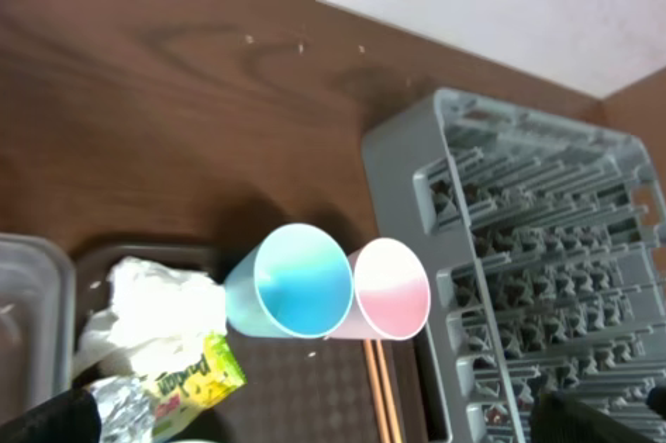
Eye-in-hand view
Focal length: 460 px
Can you tell me the distance from the gripper's fingers to the light blue cup seen at column 289, row 286? A rough figure will do.
approx 26 centimeters

how far the pale pink cup seen at column 392, row 290 from gripper fingers
A rough figure will do.
Around 28 centimeters, I'd say.

